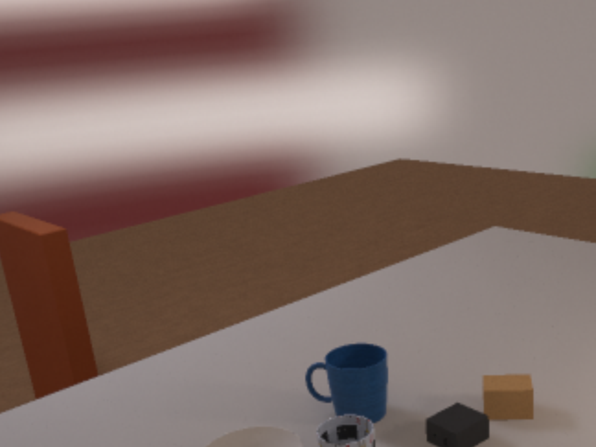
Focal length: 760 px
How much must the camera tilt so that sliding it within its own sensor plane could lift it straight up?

14°.

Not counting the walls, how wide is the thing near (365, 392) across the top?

0.093 m.

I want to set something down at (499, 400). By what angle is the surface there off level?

88°.

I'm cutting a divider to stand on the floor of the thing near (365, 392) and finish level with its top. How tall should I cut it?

0.099 m.

